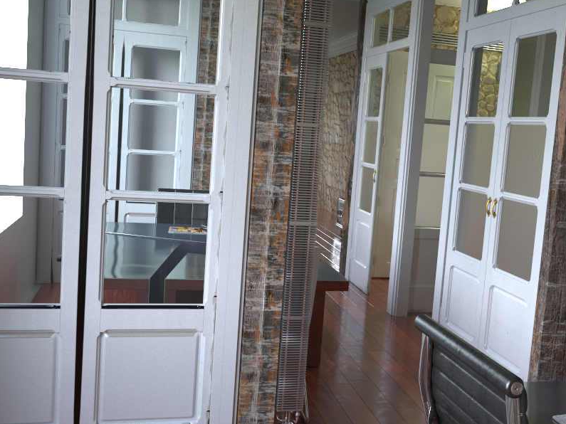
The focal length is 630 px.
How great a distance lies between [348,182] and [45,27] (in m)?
4.41

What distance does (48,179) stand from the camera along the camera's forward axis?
2389 millimetres

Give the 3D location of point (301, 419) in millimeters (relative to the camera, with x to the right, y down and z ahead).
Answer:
(94, 1050, 3235)

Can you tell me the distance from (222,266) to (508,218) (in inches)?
73.1

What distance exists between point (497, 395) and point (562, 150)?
1688 mm

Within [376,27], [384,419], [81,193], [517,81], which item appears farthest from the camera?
[376,27]

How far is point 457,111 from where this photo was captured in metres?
4.16

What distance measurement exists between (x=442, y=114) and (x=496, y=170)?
1.51 m

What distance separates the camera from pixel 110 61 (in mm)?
2366

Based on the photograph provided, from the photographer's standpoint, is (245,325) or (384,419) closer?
(245,325)

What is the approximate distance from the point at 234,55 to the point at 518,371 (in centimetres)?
232

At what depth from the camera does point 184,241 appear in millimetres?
2531

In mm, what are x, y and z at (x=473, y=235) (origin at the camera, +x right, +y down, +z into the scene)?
(1200, 150, 3968)

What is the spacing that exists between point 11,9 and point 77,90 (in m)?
0.36

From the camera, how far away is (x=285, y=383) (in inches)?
104

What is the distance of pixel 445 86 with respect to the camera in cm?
506

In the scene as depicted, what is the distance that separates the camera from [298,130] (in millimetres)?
2498

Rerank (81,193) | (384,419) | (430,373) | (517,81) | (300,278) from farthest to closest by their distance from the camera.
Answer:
(517,81)
(384,419)
(300,278)
(81,193)
(430,373)

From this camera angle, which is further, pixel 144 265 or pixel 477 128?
pixel 477 128

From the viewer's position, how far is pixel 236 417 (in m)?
2.67

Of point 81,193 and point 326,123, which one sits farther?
point 326,123

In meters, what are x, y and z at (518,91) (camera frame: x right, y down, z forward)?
(1.33, -0.68, 3.52)

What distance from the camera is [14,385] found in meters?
2.47
